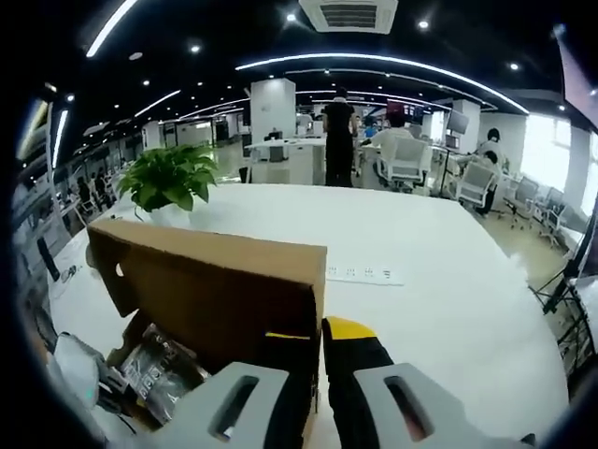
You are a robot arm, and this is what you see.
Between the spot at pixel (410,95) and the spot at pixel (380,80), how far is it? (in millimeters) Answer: They're about 1280 mm apart.
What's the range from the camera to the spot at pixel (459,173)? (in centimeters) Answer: The depth is 195.3 cm.
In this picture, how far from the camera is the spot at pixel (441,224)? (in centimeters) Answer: 61.0 cm from the camera.
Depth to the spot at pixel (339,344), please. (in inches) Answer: The depth is 3.1 in.
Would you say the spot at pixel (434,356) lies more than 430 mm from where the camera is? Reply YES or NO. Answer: NO
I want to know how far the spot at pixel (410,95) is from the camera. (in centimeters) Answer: Roughly 484.3 cm from the viewpoint.
